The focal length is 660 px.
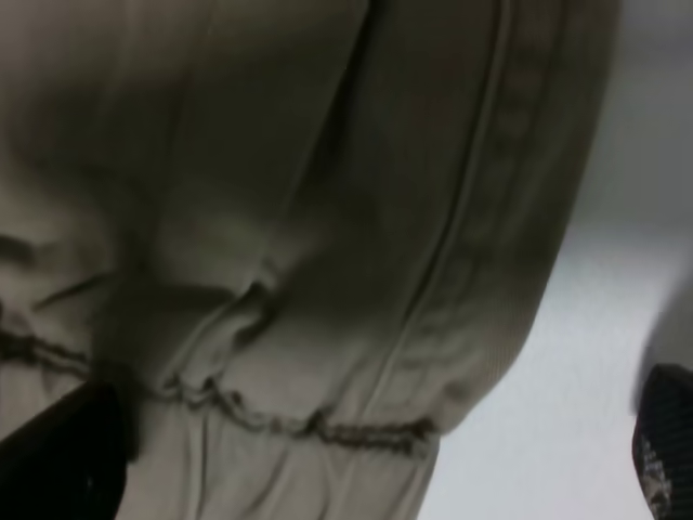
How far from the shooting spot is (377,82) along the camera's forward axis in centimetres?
10.2

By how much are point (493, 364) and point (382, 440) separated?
0.084ft

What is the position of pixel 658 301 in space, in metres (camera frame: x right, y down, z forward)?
(0.056, 0.008, 0.119)

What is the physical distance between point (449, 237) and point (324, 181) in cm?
2.3

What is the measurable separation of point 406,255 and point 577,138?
0.108 feet

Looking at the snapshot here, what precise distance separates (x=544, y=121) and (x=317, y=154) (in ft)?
0.119

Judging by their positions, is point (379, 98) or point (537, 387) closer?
point (379, 98)

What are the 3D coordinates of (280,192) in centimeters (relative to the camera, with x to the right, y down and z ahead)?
(-1.1, -1.1, 11.1)

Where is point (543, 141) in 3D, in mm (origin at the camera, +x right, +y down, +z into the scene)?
(31, -18, 105)

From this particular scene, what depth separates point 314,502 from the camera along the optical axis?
0.433 feet

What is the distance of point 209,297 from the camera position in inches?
4.74

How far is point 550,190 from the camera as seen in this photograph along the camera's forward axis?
109mm

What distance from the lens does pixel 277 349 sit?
0.384ft

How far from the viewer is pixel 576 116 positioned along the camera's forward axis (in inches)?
4.08

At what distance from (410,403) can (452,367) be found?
11 millimetres

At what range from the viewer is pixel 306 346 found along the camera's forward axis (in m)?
0.116

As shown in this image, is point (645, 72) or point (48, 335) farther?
point (48, 335)

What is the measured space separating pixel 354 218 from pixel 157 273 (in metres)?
0.039

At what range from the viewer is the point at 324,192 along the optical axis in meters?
0.112

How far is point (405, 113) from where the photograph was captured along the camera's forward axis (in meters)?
0.104

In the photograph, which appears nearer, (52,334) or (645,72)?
(645,72)
